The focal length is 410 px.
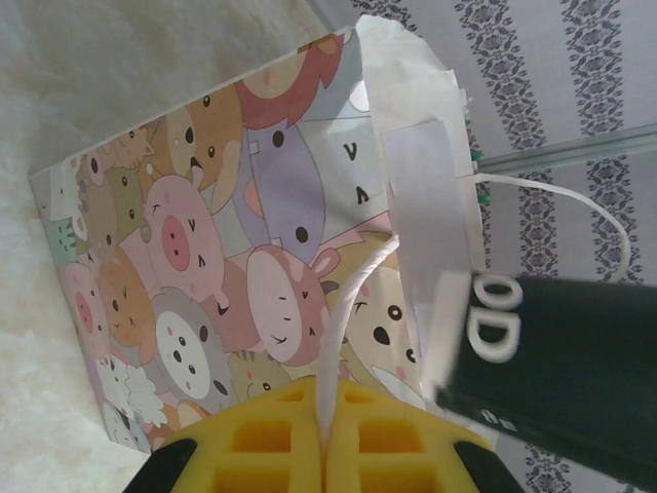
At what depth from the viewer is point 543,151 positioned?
88.8 centimetres

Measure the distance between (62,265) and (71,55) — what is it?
16.7 centimetres

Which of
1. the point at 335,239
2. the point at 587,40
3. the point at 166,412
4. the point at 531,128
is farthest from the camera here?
the point at 531,128

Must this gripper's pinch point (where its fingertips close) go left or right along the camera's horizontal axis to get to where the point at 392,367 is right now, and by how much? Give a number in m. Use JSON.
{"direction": "right", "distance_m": 0.025}

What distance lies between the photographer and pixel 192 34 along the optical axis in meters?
0.414

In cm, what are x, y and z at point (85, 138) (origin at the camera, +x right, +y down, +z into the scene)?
(-18.8, -8.9, 31.9)

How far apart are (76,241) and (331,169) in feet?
0.683

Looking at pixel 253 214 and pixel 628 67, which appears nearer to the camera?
pixel 253 214

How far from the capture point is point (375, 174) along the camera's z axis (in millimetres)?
130

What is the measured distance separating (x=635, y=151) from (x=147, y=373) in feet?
3.172

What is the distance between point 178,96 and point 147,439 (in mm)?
305

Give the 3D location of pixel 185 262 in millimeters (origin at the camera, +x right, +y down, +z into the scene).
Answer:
(-68, 6, 201)

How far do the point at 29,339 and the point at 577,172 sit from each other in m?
0.975

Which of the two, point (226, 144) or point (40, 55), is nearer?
point (226, 144)

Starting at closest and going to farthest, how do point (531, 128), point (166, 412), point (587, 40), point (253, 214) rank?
point (253, 214) → point (166, 412) → point (587, 40) → point (531, 128)

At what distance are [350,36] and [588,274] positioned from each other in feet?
2.741

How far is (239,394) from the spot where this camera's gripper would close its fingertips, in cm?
11.9

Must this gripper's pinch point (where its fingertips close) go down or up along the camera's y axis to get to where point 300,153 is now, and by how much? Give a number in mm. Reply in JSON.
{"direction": "up", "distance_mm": 68}

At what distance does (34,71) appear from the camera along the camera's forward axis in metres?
0.293

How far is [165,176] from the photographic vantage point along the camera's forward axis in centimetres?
19.3

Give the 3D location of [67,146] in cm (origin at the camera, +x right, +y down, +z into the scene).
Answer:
(-19.5, -7.9, 30.7)

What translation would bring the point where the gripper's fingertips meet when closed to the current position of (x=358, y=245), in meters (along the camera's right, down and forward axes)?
(0.012, -0.036, 0.046)

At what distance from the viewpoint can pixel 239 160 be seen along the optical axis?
0.532 ft

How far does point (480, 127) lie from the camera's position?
2.820 ft

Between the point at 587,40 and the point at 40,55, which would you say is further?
the point at 587,40

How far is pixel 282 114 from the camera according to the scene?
0.144 metres

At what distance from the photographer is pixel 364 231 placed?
13.7cm
